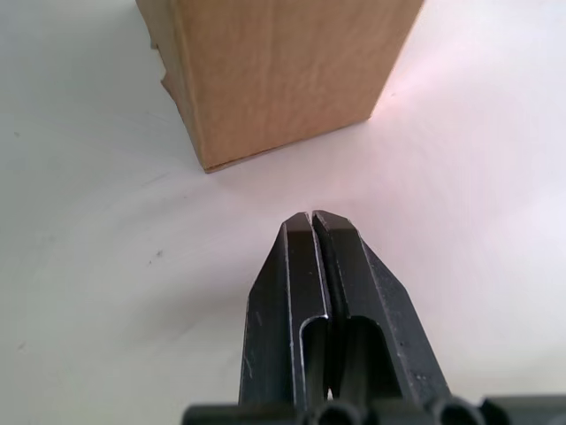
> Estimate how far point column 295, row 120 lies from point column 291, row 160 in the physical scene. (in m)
0.015 m.
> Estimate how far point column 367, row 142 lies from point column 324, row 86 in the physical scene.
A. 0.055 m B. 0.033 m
B. 0.033 m
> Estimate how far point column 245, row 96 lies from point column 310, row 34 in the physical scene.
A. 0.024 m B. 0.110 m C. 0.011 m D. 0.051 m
A. 0.024 m
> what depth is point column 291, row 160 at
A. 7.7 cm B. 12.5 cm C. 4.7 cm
B. 12.5 cm
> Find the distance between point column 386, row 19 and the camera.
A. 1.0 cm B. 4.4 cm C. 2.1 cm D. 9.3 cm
D. 9.3 cm
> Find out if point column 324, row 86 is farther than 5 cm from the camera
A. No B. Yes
B. Yes
